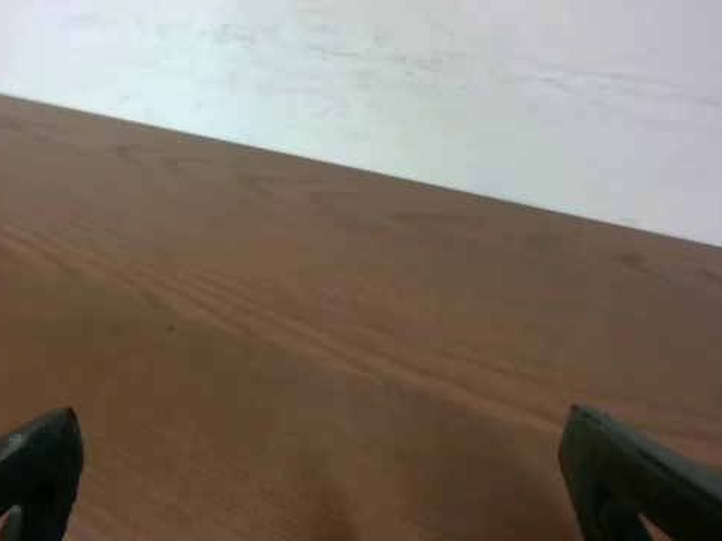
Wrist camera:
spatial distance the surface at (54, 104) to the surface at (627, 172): 808 mm.
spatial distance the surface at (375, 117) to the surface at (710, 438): 431 mm.
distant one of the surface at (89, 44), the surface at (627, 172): The surface at (89, 44).
